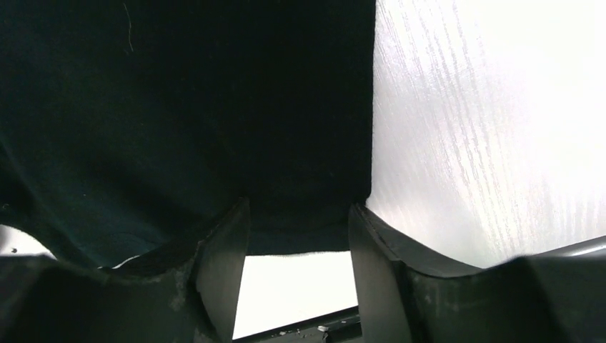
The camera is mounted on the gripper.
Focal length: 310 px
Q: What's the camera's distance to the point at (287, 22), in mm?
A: ~102mm
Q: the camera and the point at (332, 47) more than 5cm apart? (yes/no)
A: Yes
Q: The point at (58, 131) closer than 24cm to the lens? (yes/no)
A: Yes
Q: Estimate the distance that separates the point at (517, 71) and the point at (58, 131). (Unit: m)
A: ~0.184m
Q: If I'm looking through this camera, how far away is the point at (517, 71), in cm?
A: ~11.3cm
